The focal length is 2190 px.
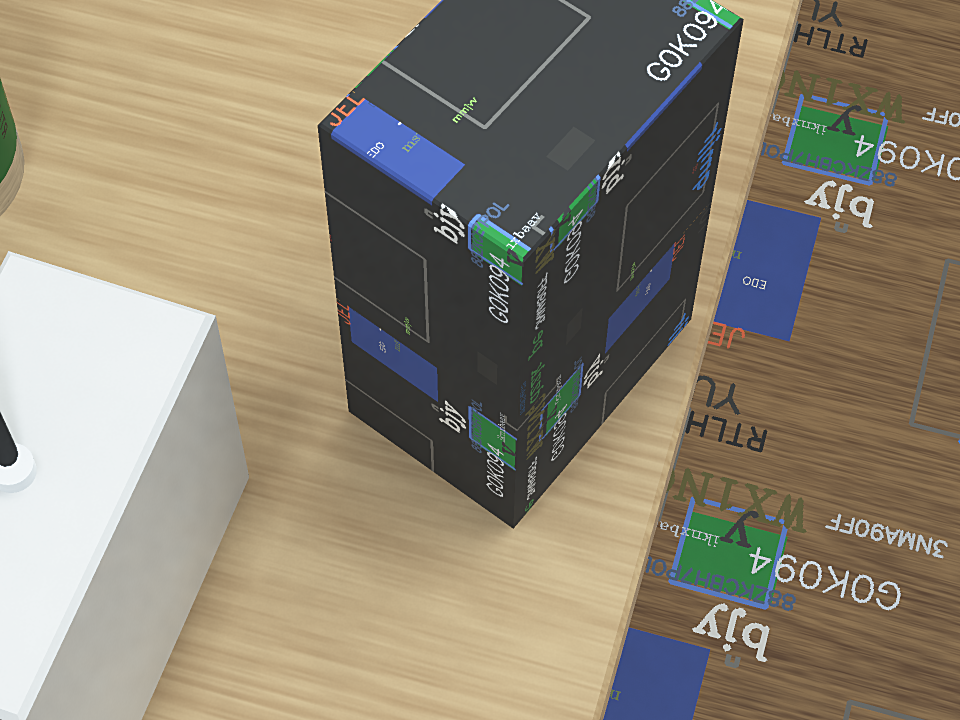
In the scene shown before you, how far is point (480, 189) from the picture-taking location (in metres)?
0.563

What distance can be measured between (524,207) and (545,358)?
7.0cm

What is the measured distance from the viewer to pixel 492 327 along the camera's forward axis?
595mm

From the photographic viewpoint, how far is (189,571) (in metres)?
0.667

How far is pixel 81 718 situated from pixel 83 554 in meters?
0.055

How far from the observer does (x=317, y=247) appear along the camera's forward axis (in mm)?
748

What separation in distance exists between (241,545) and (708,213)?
0.591 feet

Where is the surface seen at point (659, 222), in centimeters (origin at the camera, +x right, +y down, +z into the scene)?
(5.2, -4.0, 63.5)

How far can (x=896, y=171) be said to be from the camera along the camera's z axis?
6.073 feet

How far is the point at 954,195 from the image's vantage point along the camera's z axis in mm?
1840

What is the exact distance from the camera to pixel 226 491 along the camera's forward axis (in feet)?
2.237

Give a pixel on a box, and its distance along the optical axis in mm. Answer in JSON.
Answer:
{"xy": [522, 225], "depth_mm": 558}

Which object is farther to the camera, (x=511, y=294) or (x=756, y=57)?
(x=756, y=57)

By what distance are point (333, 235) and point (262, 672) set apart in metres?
0.144

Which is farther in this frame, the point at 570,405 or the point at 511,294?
the point at 570,405

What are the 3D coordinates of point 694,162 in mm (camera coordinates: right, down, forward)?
(62, -57, 630)

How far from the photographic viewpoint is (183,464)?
0.626 metres

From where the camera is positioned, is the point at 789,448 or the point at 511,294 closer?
the point at 511,294
